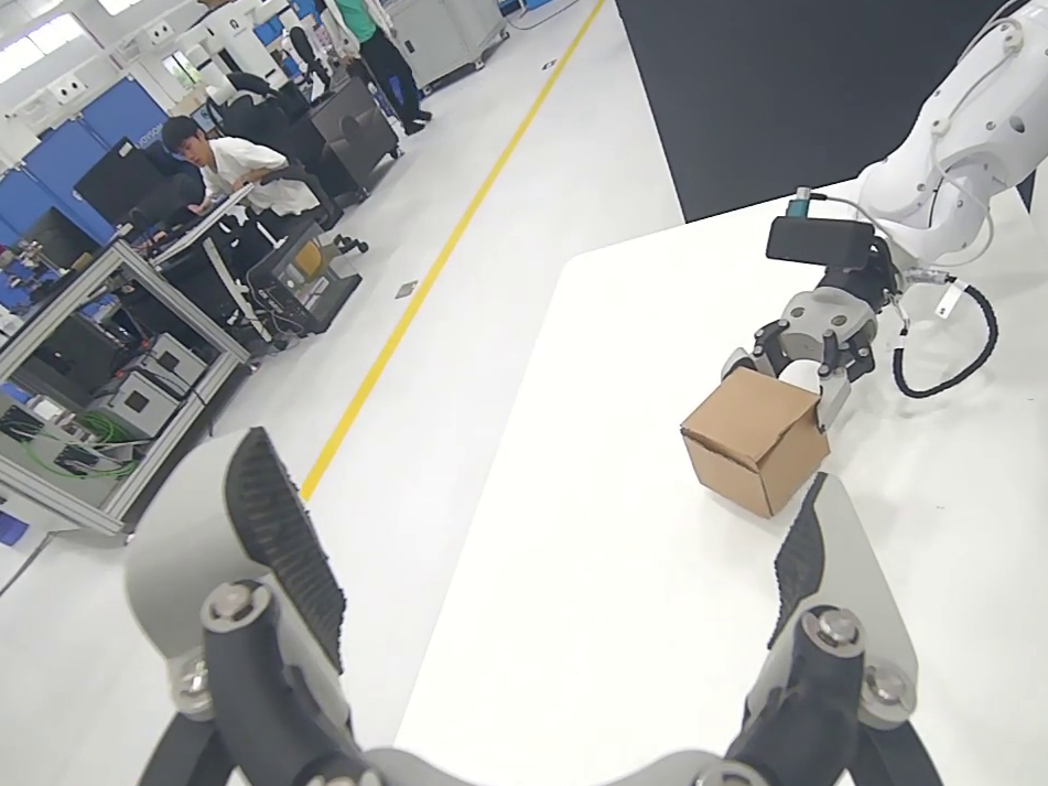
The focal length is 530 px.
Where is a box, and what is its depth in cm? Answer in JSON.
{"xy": [755, 443], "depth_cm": 40.5}
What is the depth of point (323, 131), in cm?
380.1
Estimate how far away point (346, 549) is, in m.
1.783
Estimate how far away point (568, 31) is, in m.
4.466
